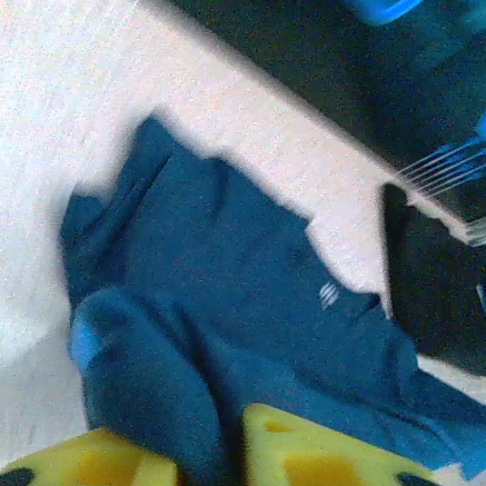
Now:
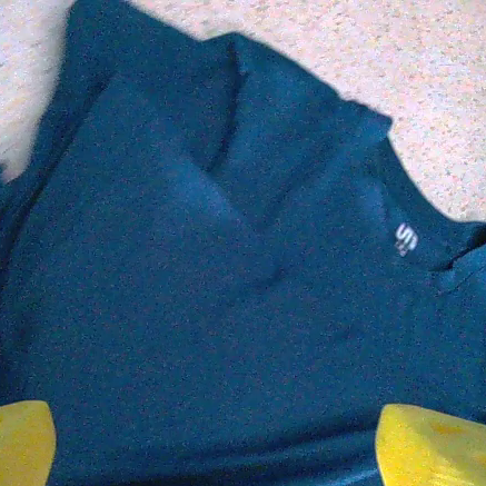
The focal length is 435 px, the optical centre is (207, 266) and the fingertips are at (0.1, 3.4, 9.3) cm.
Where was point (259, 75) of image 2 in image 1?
[232, 181]
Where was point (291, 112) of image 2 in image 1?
[250, 206]
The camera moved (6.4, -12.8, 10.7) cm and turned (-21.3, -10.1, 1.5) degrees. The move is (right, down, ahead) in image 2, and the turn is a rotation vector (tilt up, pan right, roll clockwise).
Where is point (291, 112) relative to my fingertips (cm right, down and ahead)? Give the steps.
Match in image 1: (250, 206)
Lens distortion: small
With the camera's turn undone = (250, 206) rotated by (21.3, 10.1, -1.5) degrees = (338, 14)
Disparity in y = 14 - 112 = -98 px
Pixels from centre = 14 - 266 = -252 px
Depth = (focal length · move down - pixels from centre · move ahead) / disparity = (435 · (-12.8) - (-252) · 10.7) / (-98) = (-5568 - (-2696.4)) / (-98) = -2871.6 / (-98) = 29.3 cm
Right of the camera = (x - centre x) · depth / focal length = (291 - 207) · 29.3 / 435 = 5.7 cm
Down from the camera = (y - centre y) · depth / focal length = (112 - 266) · 29.3 / 435 = -10.4 cm
From the fingertips = (right, down, depth) - fingertips = (5.7, -10.4, 29.3) - (0.1, 3.4, 9.3) = (5.6, -13.8, 20.0) cm
Is that point where the fingertips would close? no
